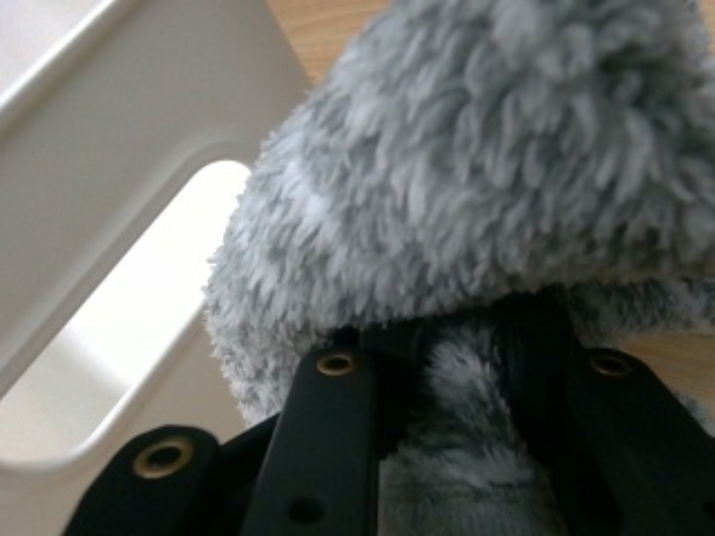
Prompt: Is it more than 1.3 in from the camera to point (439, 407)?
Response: Yes.

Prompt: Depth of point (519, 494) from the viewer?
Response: Approx. 2.8 in.

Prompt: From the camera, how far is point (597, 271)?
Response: Approx. 2.5 in.

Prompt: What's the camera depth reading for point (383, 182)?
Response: Approx. 2.6 in.

